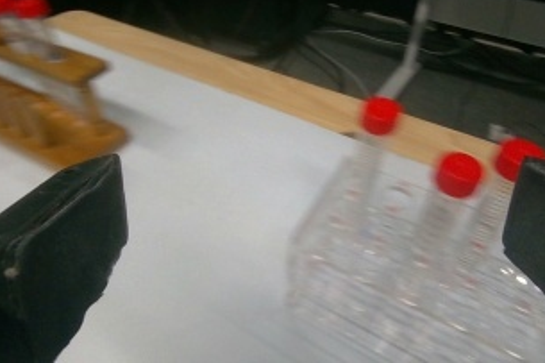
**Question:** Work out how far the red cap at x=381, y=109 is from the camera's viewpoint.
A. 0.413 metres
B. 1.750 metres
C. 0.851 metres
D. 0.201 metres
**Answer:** D

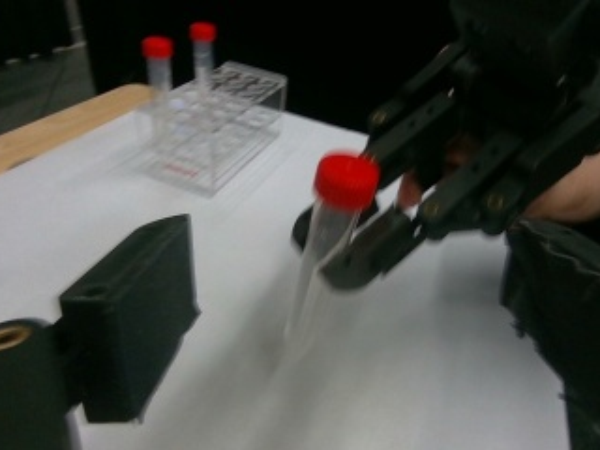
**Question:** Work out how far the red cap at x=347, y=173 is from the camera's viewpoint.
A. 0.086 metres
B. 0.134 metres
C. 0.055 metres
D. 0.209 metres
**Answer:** B

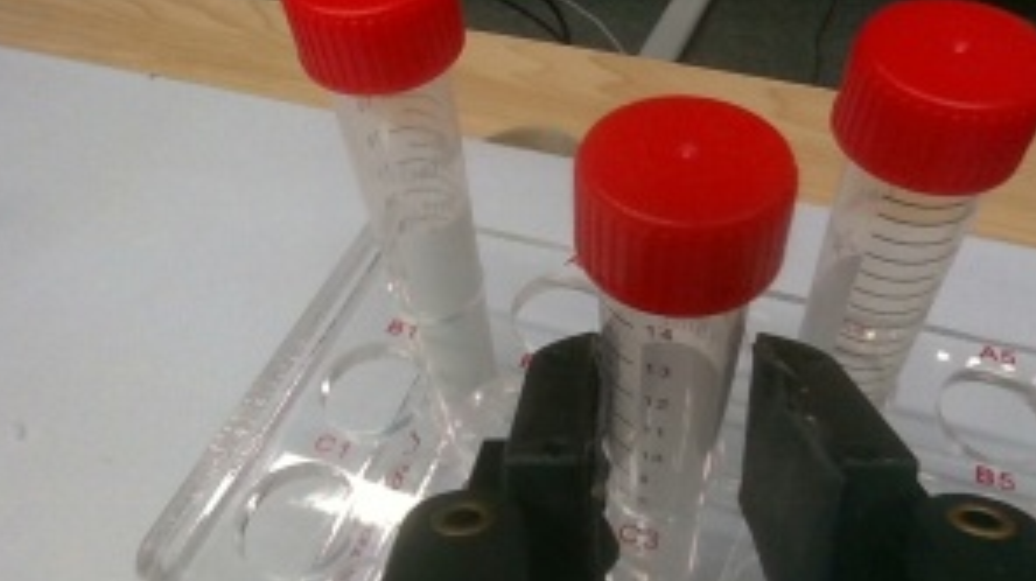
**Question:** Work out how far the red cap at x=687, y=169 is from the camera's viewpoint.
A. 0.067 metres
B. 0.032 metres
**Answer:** A

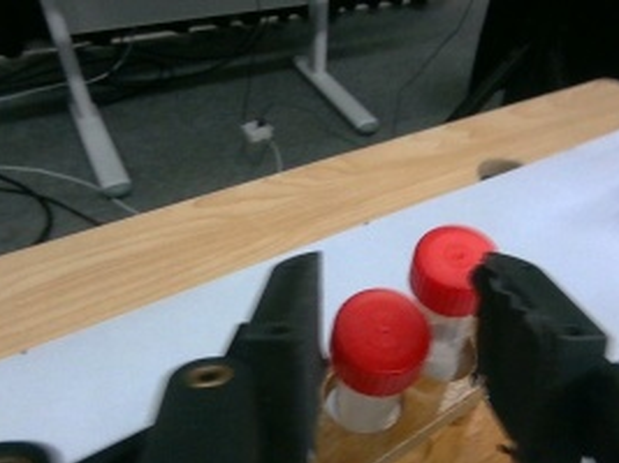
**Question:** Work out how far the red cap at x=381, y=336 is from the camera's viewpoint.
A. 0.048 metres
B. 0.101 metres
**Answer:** B

